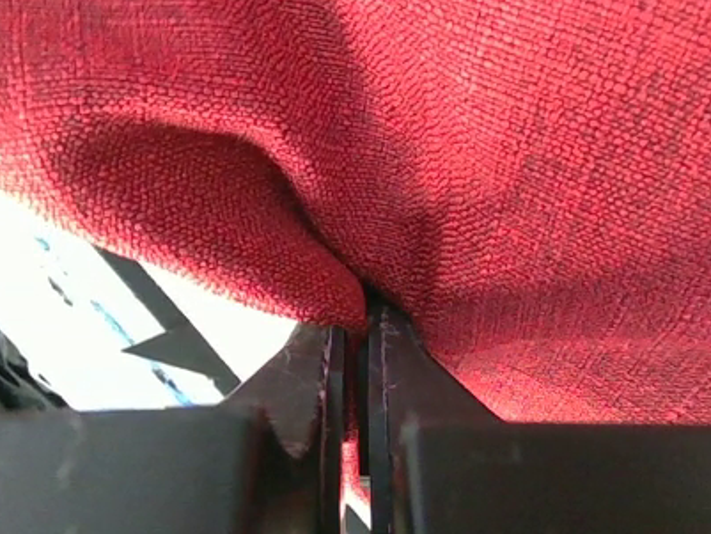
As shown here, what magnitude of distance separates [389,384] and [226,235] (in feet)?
0.130

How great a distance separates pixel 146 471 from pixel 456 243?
0.294ft

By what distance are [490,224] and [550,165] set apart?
16mm

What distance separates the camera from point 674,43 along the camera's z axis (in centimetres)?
8.5

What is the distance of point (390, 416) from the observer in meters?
0.083

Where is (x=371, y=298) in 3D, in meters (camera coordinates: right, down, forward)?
(0.003, 0.006, 0.131)

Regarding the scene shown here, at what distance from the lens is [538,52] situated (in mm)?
92

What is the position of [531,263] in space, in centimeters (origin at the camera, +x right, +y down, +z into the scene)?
(2.9, -0.1, 11.3)

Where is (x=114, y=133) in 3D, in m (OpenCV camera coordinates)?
(-0.036, -0.020, 0.103)

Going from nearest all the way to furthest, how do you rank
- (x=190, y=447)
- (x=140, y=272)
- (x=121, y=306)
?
(x=190, y=447) < (x=140, y=272) < (x=121, y=306)

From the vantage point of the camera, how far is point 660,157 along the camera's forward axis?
9.3cm

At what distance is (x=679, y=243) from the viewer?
100 millimetres

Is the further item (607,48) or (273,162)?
(273,162)

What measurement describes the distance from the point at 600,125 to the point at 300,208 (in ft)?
0.178

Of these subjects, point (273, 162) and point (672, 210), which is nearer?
point (672, 210)

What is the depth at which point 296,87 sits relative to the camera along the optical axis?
0.110 meters

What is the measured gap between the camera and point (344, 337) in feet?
0.385

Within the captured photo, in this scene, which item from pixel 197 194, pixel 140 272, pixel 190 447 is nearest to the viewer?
pixel 190 447

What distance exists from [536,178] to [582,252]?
1.5 centimetres

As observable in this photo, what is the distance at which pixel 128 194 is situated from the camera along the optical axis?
0.107 metres

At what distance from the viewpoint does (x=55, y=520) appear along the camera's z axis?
0.104ft

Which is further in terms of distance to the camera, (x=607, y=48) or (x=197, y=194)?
(x=197, y=194)
